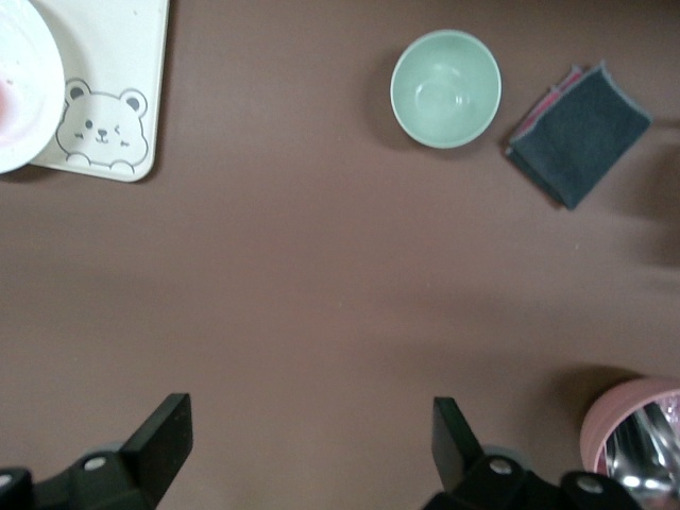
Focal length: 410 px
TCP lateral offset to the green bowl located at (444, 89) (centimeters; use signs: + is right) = 13.4
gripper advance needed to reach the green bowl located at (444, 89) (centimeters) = 34.6
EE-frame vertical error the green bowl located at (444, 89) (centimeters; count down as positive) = -21.8
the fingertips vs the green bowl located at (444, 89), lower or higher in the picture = lower
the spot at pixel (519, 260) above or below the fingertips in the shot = above
